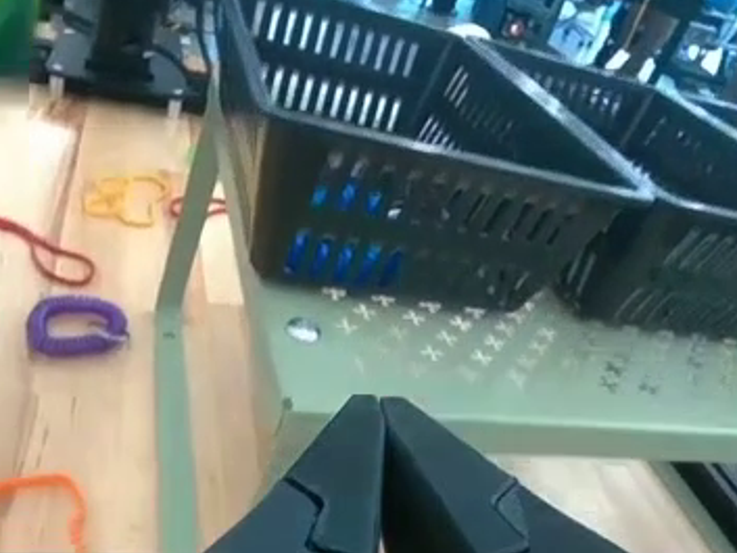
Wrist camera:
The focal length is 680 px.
1. How wide is the purple coil from the gripper's point of view?
0.051m.
